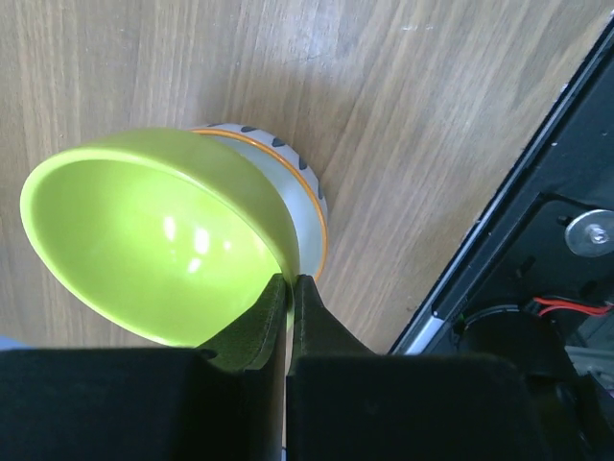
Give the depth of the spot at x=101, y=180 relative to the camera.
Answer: 15.8 cm.
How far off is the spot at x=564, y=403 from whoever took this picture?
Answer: 15.7 cm.
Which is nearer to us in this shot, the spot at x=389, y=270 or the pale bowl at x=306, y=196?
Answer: The pale bowl at x=306, y=196.
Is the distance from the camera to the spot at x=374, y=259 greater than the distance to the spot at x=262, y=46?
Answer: Yes.
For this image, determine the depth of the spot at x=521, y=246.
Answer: 22.7 cm.
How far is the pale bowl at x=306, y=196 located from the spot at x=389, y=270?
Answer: 8.8 cm.
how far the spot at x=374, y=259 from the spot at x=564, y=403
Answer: 12.8 cm.
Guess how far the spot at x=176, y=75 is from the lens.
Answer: 21.8 cm.
